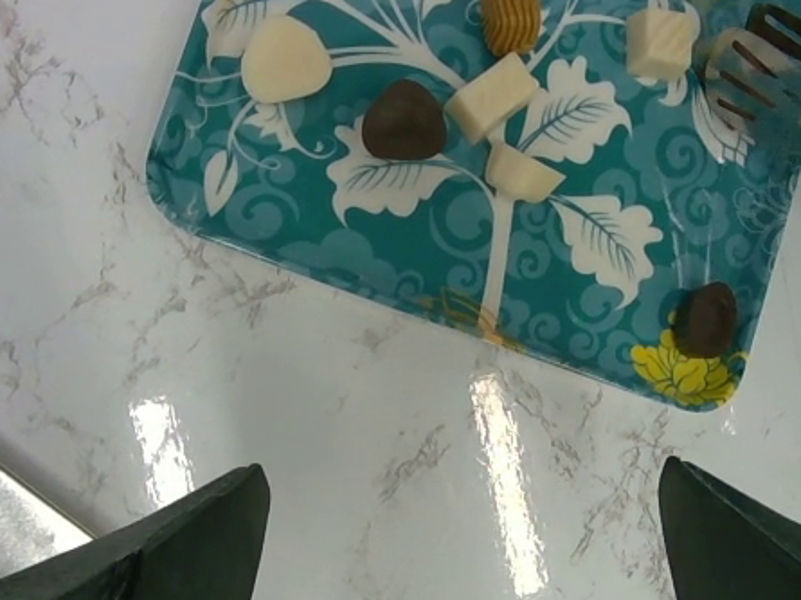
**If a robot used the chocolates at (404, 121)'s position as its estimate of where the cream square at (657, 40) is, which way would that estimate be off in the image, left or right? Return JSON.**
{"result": "left"}

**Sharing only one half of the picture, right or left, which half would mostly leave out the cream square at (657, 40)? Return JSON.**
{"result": "left"}

